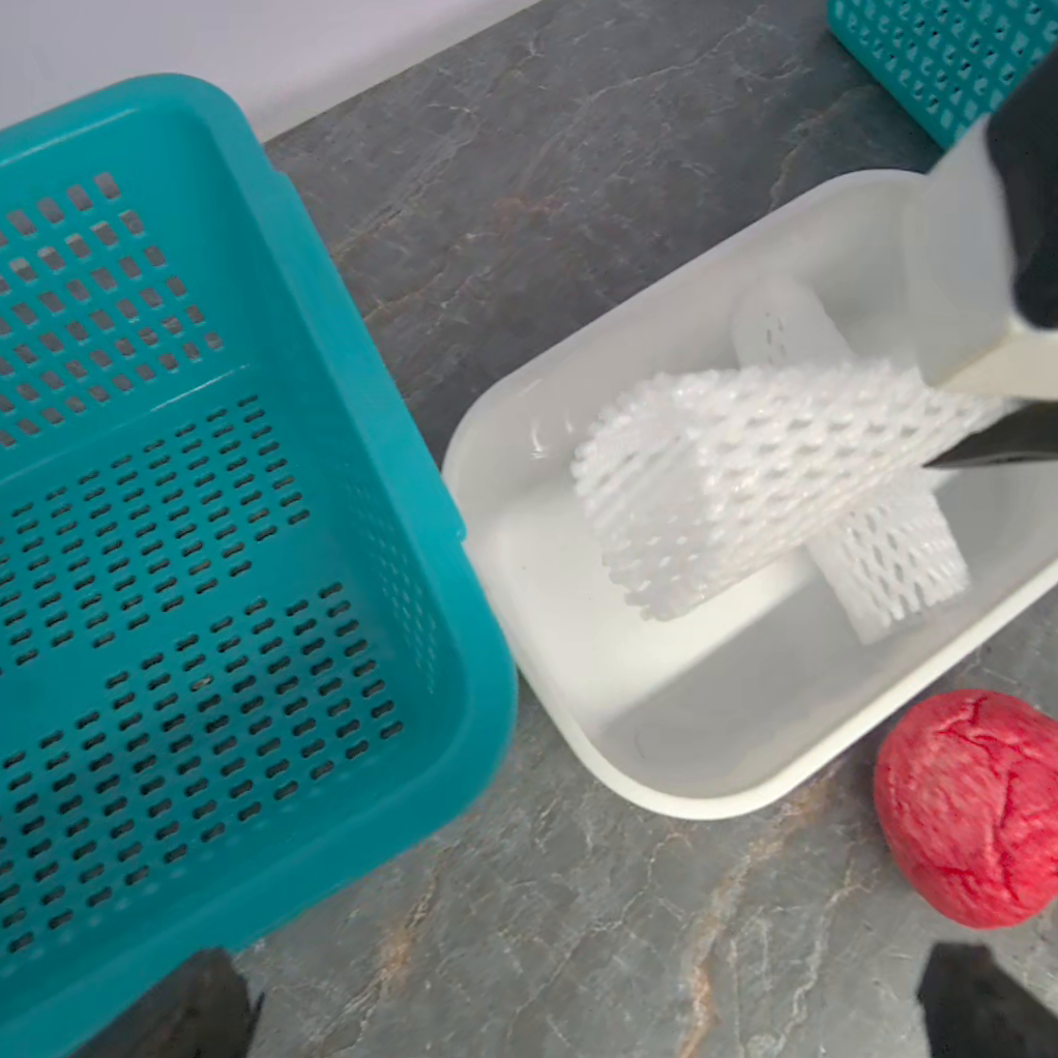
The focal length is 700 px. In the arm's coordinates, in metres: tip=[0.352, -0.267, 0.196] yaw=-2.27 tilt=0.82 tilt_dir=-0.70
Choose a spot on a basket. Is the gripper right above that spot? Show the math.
Basket: pixel (25, 384)
Going straight down, the gripper lands at: (569, 911)
Gap right in the picture ~ -0.225 m
Gap up in the picture ~ 0.190 m
Picture right, in the arm's axes = (cos(yaw), sin(yaw)) = (cos(-2.27), sin(-2.27)) = (-0.644, -0.765)
Picture up, in the arm's axes = (-sin(yaw), cos(yaw)) = (0.765, -0.644)
Move = gap right * picture right + gap up * picture up = -0.225 * (-0.644, -0.765) + 0.190 * (0.765, -0.644) = (0.290, 0.050) m
Goal = tip + move = (0.352, -0.267) + (0.290, 0.050) = (0.642, -0.217) m
Length of the move = sqrt(0.290**2 + 0.050**2) = 0.294 m
Lined up (within 0.02 m)? 0.294 >= 0.02, so no
